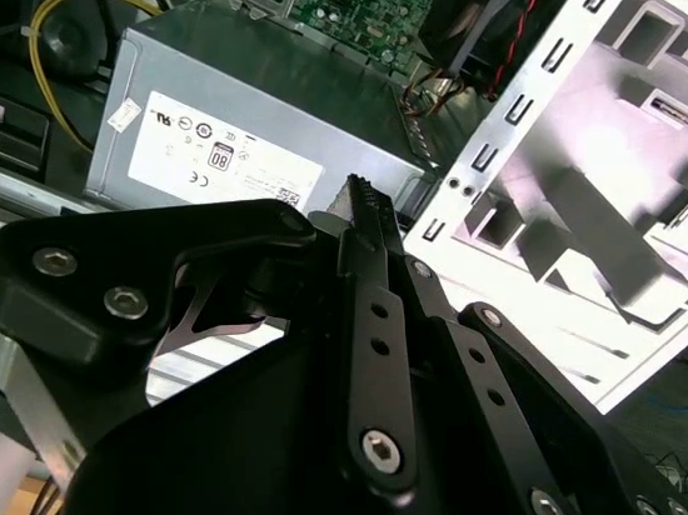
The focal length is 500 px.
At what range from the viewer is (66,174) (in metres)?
0.232

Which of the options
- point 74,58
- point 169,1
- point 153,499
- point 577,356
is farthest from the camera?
point 577,356

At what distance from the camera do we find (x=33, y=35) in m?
0.252

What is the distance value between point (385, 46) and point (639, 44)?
0.156 m

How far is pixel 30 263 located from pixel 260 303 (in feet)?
0.163

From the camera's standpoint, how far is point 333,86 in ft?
0.840

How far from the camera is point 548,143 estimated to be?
1.208 ft

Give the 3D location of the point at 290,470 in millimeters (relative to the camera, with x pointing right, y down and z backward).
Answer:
(-7, 29, -67)

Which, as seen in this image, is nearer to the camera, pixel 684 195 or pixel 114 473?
pixel 114 473

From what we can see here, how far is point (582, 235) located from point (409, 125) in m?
0.157

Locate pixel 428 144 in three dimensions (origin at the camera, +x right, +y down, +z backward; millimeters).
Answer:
(42, -57, -248)

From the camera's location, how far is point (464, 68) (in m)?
0.195

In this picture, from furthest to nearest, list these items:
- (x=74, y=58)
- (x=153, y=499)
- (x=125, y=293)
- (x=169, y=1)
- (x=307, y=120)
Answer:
(x=74, y=58), (x=169, y=1), (x=307, y=120), (x=125, y=293), (x=153, y=499)

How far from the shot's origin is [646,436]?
6.157 feet

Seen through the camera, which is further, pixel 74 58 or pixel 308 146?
pixel 74 58

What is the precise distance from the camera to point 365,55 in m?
0.323

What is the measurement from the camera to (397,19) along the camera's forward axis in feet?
1.017

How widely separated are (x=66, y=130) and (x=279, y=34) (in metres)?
0.137

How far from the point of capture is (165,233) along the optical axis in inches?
3.70

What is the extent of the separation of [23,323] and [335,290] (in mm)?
56

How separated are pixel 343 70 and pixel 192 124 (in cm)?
12.7

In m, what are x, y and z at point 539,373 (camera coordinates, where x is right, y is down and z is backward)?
(0.041, 0.024, -0.107)

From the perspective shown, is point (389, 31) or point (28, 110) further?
point (389, 31)
